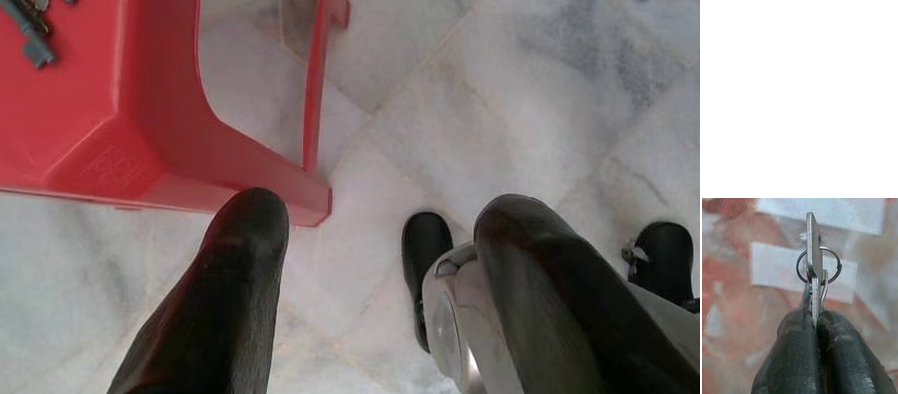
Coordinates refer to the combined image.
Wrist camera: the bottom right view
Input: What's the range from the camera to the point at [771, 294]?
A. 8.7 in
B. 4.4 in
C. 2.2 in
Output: A.
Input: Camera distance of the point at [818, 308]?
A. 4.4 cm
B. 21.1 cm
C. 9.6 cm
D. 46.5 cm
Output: C.
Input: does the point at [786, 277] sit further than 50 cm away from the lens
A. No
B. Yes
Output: A.
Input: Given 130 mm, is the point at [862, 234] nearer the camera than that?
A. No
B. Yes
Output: A.
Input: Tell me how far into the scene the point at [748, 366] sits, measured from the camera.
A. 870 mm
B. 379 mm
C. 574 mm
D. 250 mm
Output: D.
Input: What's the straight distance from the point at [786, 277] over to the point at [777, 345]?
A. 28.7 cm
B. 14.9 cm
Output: B.
